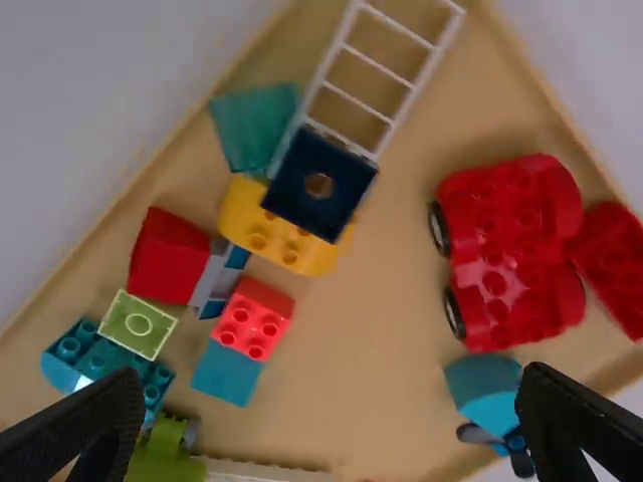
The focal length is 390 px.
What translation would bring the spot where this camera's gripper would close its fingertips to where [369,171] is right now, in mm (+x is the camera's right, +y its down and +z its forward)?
(13, -61, 45)

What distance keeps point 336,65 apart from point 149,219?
0.369ft

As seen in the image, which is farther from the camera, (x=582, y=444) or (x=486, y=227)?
(x=486, y=227)

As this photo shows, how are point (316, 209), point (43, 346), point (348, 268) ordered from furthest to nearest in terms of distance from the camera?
point (43, 346)
point (348, 268)
point (316, 209)

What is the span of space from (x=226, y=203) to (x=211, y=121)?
39mm

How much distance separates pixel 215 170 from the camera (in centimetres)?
19.3

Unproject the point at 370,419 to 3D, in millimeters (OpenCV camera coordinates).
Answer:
(26, 112, 251)

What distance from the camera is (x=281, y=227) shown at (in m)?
0.18

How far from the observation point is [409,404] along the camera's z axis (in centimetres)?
24.6

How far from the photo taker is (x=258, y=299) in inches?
7.90

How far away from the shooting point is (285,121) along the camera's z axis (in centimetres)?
16.6

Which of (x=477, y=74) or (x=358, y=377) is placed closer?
(x=477, y=74)

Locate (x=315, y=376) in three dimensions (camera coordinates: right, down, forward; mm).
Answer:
(-9, 80, 239)

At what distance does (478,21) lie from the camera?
162 mm

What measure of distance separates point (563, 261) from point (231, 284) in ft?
0.53

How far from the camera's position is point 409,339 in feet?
0.75

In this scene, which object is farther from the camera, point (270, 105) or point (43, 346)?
point (43, 346)

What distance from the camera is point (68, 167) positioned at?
196 mm

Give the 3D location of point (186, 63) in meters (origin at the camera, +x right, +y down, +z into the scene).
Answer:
(-0.065, -0.082, 0.177)

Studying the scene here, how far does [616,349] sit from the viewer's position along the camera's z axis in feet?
0.74

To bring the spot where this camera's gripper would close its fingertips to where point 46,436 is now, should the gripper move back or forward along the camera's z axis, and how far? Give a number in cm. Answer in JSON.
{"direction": "back", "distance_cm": 3.1}

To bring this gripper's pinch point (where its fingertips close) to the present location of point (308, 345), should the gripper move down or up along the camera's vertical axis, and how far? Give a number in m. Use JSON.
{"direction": "down", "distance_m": 0.025}

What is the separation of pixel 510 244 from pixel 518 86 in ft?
0.23

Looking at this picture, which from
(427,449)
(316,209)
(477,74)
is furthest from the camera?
(427,449)

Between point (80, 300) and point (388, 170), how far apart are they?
187mm

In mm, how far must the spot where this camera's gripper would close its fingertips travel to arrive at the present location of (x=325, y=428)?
182
